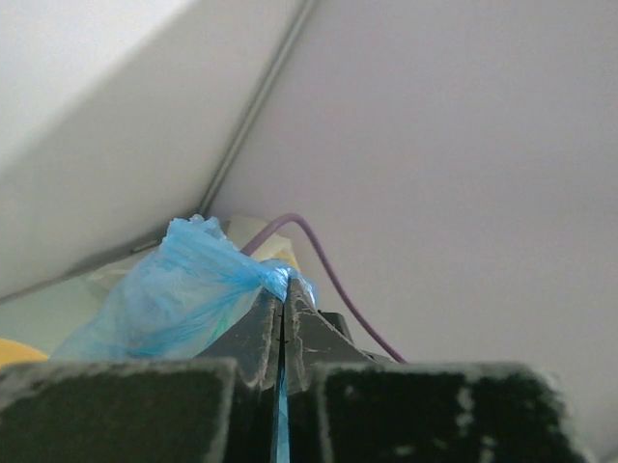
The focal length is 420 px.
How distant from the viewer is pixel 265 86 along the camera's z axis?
0.932 m

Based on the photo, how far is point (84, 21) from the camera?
0.488 m

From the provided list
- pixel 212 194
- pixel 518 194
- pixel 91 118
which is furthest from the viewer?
pixel 212 194

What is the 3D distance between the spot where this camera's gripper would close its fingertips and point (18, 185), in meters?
0.594

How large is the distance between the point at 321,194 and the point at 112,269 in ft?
1.531

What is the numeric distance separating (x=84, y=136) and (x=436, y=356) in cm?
81.7

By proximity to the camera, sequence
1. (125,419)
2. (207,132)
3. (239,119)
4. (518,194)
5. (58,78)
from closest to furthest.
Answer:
(125,419) < (58,78) < (518,194) < (207,132) < (239,119)

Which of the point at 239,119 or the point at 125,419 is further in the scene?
the point at 239,119

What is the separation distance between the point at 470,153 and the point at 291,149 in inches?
14.97

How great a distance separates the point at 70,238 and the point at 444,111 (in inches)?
29.18

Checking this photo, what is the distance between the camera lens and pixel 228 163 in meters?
1.021

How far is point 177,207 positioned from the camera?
1.016 metres

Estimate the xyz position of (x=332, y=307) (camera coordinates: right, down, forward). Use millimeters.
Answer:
(55, 182, 1001)

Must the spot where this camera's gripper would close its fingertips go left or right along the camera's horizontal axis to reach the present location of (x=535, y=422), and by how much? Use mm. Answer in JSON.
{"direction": "right", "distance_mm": 26}

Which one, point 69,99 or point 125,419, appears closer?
point 125,419

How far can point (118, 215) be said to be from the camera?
0.831 m

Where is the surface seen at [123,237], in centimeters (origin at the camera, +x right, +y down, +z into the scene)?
(-41.5, 1.4, 90.3)

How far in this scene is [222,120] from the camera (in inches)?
35.87

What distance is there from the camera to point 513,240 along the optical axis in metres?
0.800

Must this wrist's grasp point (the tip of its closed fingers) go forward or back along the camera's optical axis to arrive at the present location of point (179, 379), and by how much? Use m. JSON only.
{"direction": "back", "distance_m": 0.117}

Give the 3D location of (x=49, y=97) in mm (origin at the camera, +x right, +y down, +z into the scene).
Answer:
(-337, -174, 519)

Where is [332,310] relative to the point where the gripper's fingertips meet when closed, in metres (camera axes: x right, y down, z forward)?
(0.065, 0.174, 0.868)

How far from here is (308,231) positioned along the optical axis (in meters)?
0.968

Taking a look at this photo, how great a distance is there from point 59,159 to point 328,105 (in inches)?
20.82

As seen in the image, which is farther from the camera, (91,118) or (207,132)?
(207,132)

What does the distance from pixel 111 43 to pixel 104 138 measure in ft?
0.530

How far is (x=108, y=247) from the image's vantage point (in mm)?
878
